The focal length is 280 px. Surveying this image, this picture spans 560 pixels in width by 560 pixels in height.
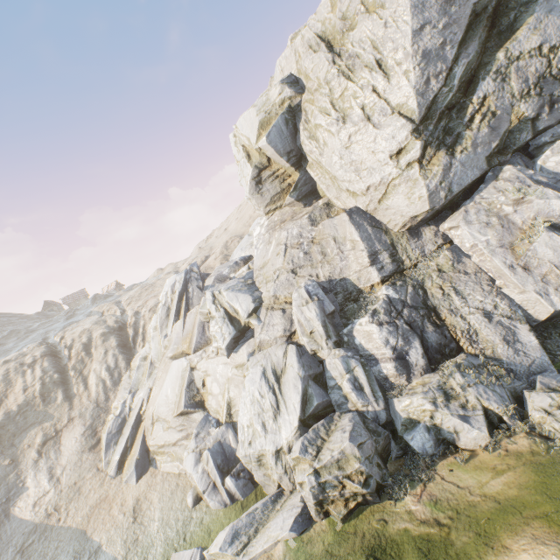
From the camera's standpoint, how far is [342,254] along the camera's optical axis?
17.0m

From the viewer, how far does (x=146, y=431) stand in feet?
67.4

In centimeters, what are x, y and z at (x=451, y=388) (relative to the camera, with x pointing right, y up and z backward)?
(690, -437, -1124)

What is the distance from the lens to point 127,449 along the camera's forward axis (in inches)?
800

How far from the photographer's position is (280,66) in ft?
66.5

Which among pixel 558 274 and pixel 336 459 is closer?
pixel 336 459

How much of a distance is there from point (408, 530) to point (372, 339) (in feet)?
23.7

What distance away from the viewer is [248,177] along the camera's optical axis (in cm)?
2255

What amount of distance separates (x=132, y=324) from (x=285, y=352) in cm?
2713

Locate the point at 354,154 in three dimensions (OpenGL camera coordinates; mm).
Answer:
(4329, 7266, -16203)

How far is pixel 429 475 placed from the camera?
983 centimetres

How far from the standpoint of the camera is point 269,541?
35.6 ft

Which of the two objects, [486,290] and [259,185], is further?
[259,185]

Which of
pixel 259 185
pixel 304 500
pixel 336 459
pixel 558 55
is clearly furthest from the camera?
pixel 259 185

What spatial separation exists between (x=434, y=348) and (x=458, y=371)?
1.59 metres

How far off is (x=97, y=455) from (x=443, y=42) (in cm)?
3343

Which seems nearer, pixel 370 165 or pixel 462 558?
pixel 462 558

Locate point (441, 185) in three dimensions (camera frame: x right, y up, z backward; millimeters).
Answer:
(8022, 4718, -13914)

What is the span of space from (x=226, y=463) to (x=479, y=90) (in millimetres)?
22768

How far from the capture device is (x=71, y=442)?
23000 mm

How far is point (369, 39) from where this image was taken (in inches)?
569

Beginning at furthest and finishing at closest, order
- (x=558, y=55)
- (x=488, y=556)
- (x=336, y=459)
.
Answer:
(x=558, y=55) > (x=336, y=459) > (x=488, y=556)

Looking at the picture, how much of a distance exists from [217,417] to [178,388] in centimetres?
450
